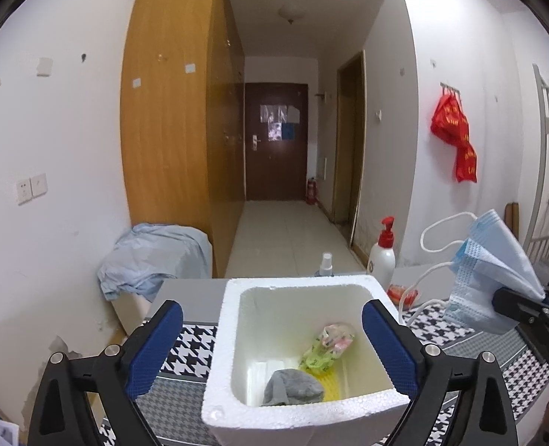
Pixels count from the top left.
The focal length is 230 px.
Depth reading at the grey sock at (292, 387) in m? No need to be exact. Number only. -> 0.2
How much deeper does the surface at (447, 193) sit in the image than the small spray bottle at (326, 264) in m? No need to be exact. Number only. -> 0.9
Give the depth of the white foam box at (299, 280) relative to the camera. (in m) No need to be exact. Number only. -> 0.3
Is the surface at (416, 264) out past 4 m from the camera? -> No
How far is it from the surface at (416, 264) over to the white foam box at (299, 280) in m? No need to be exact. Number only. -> 1.6
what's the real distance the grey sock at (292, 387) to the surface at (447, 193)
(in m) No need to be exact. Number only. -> 1.7
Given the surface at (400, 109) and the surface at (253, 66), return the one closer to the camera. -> surface at (400, 109)
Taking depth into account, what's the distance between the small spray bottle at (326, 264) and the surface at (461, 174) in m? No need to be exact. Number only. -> 1.5
